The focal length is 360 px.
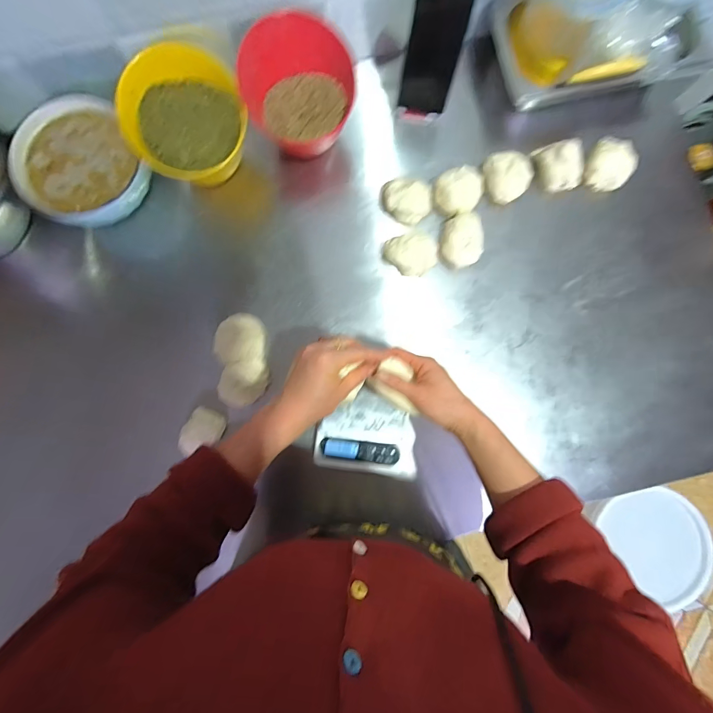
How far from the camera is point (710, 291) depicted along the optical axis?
56.5 centimetres

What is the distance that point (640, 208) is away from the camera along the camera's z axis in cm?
58.5

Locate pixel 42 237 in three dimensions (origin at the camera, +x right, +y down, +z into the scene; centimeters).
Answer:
(-53.4, -20.2, 61.5)

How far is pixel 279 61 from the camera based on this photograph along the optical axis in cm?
49.6

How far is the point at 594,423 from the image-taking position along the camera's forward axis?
0.563m

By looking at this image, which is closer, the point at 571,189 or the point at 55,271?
the point at 571,189

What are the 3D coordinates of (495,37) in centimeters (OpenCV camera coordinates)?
(21.5, -49.3, 55.8)

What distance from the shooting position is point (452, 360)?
583 mm

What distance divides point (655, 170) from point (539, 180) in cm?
18.3

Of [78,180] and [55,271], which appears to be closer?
[78,180]

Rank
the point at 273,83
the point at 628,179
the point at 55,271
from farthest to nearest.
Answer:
the point at 55,271
the point at 628,179
the point at 273,83

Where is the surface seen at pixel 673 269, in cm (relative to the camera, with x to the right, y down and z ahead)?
(49.4, -13.6, 56.4)

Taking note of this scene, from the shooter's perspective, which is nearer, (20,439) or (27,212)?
(27,212)

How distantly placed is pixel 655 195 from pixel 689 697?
2.138 ft

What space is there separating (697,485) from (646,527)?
67.9 cm

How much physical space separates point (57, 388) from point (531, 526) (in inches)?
31.08

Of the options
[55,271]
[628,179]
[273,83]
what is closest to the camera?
[273,83]

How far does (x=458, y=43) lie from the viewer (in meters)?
0.494

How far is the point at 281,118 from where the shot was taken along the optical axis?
541mm

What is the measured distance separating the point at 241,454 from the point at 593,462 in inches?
20.38

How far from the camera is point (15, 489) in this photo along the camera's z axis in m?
0.612

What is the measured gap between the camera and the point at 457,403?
39.8cm

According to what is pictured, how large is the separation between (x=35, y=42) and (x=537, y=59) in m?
0.718
